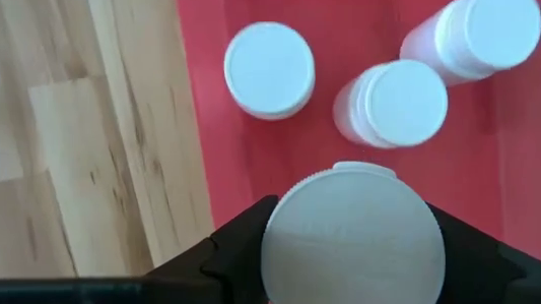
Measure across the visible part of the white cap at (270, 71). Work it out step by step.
True span: about 3.5 cm
Endpoints: (224, 71), (314, 71)
Span in pixels = 314 - 224 = 90 px
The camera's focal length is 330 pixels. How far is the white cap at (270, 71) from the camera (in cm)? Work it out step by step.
Distance from the camera = focal length * true span / span in pixels = 330 * 3.5 / 90 = 12.8 cm
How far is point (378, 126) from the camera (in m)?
0.135
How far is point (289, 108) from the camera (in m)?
0.132
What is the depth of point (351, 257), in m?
0.080
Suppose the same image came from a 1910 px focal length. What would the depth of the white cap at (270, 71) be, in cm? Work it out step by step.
Distance from the camera = focal length * true span / span in pixels = 1910 * 3.5 / 90 = 74.3 cm
